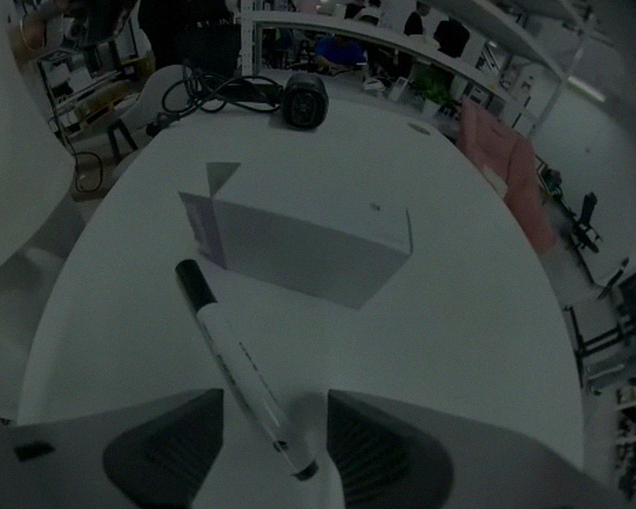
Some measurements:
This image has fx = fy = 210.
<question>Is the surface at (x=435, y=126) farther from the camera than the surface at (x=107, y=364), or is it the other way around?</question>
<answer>surface at (x=435, y=126)</answer>
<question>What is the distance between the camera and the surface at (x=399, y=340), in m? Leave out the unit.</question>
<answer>0.137</answer>
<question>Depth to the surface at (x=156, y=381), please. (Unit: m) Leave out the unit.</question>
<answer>0.085</answer>
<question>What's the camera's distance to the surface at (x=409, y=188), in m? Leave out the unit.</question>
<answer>0.249</answer>
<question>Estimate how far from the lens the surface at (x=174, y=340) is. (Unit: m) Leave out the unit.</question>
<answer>0.103</answer>
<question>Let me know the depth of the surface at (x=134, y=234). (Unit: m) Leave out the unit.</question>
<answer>0.139</answer>
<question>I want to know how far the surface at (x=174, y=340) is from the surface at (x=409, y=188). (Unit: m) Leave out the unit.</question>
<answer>0.281</answer>
